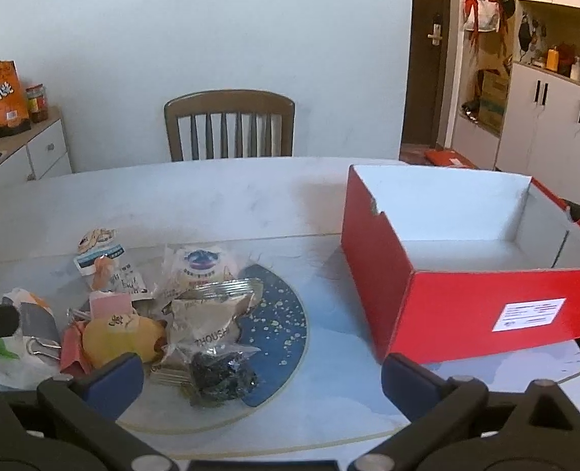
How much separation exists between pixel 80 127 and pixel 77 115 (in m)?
0.05

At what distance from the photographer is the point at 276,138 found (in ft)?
4.14

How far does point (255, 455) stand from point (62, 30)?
4.461ft

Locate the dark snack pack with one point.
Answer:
[222,373]

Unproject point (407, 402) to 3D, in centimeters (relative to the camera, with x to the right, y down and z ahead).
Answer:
(3.6, 4.9, 10.1)

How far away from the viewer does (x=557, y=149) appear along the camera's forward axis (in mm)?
1791

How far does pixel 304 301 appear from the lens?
0.36 m

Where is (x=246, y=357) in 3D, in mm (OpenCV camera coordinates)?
(-33, 92, 276)

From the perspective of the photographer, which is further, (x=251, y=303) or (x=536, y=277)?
(x=251, y=303)

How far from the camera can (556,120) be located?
175.7cm

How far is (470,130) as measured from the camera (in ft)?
8.86

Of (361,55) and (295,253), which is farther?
(361,55)

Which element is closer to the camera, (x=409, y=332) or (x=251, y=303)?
(x=409, y=332)

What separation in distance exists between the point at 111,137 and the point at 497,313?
4.341 ft

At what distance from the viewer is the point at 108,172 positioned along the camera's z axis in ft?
2.08

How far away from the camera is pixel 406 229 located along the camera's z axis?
1.458 feet

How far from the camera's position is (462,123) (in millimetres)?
2805

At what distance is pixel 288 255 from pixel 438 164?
2.68 meters
